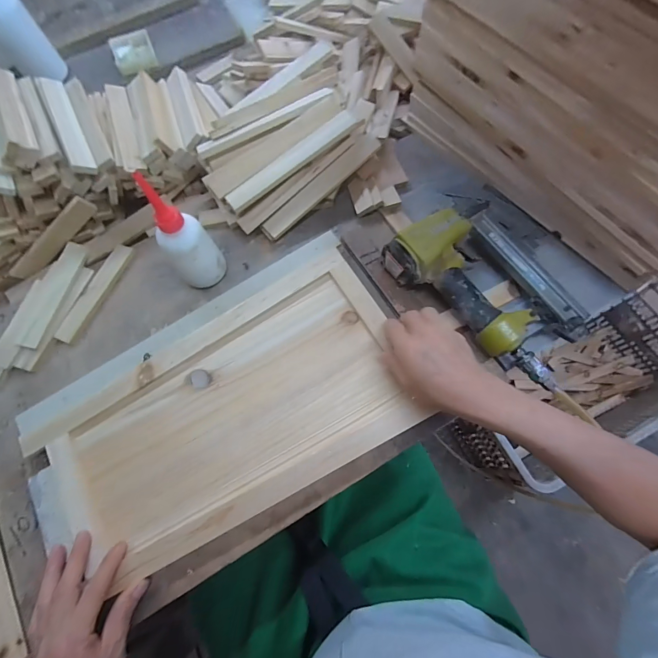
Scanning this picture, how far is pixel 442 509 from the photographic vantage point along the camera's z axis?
1.493 feet

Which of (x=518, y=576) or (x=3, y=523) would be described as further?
(x=518, y=576)

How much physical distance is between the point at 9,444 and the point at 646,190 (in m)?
0.767

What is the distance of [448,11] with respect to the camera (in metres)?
0.420

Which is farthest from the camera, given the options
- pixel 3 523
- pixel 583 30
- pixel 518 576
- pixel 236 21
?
pixel 518 576

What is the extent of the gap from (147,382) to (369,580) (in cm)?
36.2

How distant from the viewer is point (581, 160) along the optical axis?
1.241 ft

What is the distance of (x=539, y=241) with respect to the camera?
0.477 metres

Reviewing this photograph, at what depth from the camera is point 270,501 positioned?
36.1 centimetres

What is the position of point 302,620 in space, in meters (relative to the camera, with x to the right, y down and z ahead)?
(-0.029, 0.332, 0.365)

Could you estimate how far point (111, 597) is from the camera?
32.5cm

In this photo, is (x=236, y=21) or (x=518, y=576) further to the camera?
(x=518, y=576)

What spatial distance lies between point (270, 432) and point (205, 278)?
220 mm

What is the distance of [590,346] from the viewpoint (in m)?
1.040

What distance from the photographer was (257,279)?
0.468 meters

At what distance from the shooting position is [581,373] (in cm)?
98.2

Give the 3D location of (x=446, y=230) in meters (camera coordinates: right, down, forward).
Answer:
(0.146, -0.120, 0.416)

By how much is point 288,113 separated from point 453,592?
2.088ft

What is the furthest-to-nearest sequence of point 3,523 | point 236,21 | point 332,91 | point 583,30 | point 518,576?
point 518,576
point 236,21
point 332,91
point 3,523
point 583,30

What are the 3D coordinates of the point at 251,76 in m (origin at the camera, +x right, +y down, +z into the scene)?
(-0.123, -0.398, 0.549)

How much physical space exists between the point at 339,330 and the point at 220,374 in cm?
16.2

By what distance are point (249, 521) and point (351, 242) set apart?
377 millimetres
